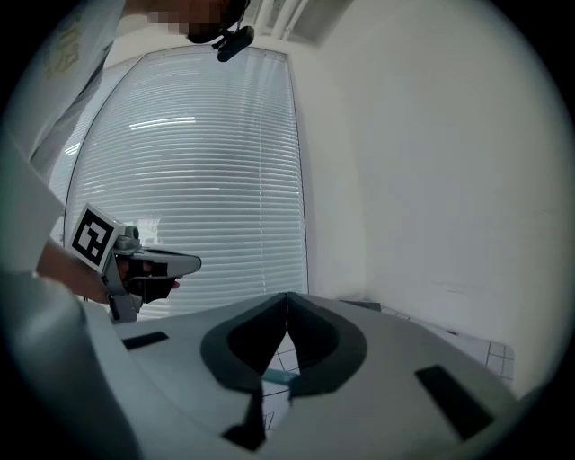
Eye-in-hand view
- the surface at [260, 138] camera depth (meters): 0.482
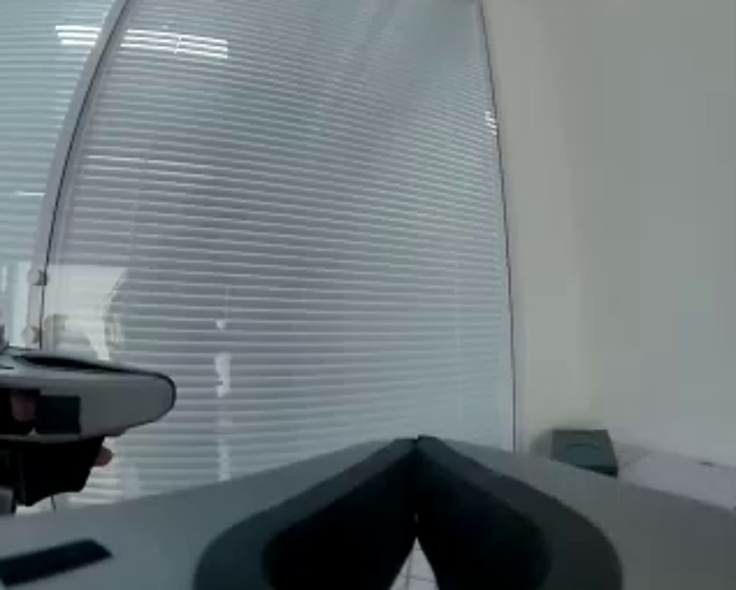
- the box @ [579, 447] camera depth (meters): 0.709
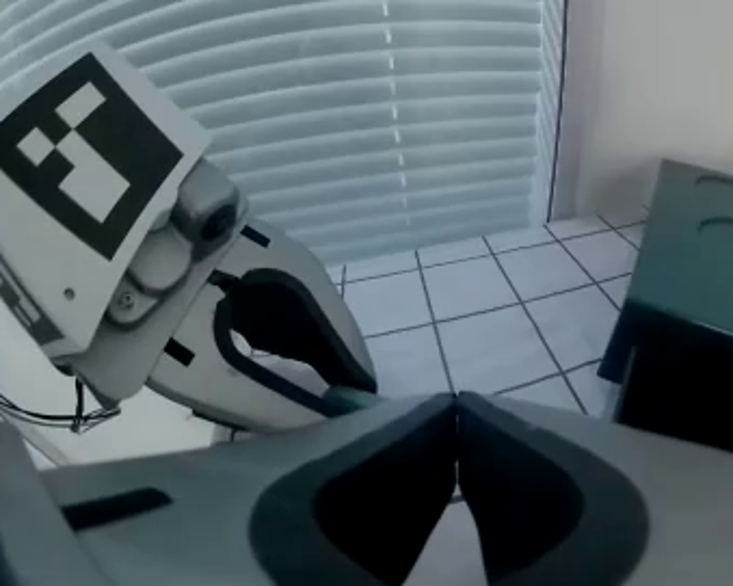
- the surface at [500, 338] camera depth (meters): 0.210
